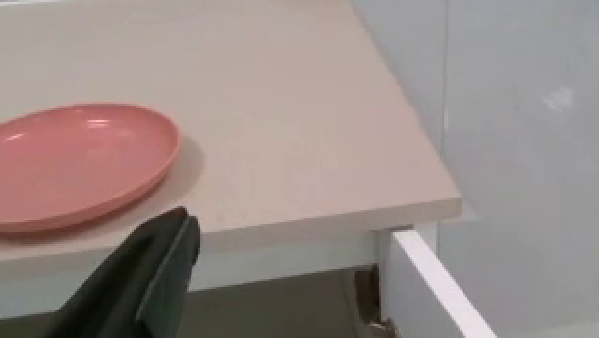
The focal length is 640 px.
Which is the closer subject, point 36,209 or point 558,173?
point 36,209

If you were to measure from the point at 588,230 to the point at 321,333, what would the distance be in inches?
28.64

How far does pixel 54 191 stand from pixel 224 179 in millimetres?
124

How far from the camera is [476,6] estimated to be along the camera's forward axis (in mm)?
1008

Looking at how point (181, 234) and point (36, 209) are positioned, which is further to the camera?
point (36, 209)

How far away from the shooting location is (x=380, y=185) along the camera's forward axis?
45.7cm

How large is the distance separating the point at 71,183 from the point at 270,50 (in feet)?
0.913

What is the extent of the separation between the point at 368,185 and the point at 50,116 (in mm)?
277

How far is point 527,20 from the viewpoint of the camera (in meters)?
1.024

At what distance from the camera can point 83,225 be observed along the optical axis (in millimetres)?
454

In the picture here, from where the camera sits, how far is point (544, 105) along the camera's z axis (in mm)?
1109

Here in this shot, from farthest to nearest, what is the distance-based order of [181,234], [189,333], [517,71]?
1. [517,71]
2. [189,333]
3. [181,234]

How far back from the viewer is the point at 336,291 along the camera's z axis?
0.873m

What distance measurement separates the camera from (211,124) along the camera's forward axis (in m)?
0.567

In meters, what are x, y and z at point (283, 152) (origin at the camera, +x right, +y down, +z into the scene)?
(-0.012, -0.012, 0.511)

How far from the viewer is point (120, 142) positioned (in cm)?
54.4

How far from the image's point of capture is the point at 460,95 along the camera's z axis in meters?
1.091

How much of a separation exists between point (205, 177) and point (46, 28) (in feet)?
1.472

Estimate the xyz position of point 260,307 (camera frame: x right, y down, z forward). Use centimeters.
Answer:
(-5.5, 19.0, 86.6)

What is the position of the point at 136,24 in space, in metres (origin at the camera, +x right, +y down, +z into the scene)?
(-0.194, -0.170, 0.826)

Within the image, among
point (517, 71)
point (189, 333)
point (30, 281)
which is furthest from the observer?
point (517, 71)

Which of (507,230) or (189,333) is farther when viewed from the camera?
(507,230)

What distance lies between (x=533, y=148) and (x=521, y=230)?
192 mm
